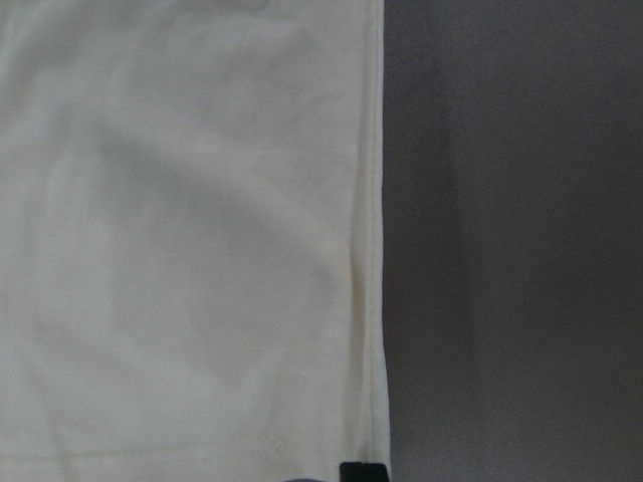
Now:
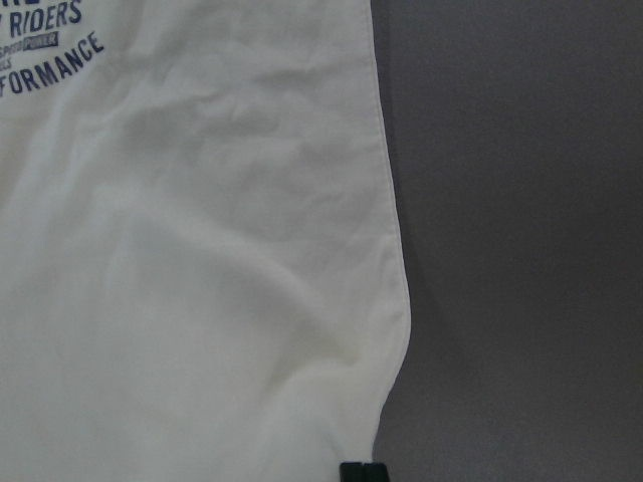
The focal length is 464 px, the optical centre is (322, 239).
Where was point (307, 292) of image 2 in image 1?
[297, 214]
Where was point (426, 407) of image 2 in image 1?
[432, 356]
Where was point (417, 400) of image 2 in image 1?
[422, 348]
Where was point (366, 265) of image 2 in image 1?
[370, 183]
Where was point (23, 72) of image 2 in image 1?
out of view
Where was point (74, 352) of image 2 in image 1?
[6, 279]
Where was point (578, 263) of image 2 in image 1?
[621, 191]
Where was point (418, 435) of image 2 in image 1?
[420, 389]
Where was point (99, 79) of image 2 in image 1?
out of view
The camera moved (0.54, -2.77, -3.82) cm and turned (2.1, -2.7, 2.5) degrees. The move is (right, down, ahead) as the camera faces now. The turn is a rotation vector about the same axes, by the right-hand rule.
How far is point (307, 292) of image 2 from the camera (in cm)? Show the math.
In image 1: (297, 214)
Lens distortion: small
Corrected for the turn = (297, 214) rotated by (-2.1, 2.7, -2.5) degrees = (318, 232)
Parallax in y = 232 - 292 = -60 px
Pixels from centre = 232 - 239 = -7 px
Depth = (focal length × move down - pixels from centre × move ahead) / parallax = (464 × (-2.77) - (-7) × (-3.82)) / (-60) = (-1285.28 - 26.74) / (-60) = -1312.02 / (-60) = 21.9 cm
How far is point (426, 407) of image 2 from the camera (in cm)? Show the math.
In image 1: (432, 356)
Lens distortion: small
Corrected for the turn = (432, 356) rotated by (-2.1, 2.7, -2.5) degrees = (462, 370)
Parallax in y = 370 - 407 = -37 px
Pixels from centre = 370 - 239 = 131 px
Depth = (focal length × move down - pixels from centre × move ahead) / parallax = (464 × (-2.77) - 131 × (-3.82)) / (-37) = (-1285.28 - (-500.42)) / (-37) = -784.86 / (-37) = 21.2 cm
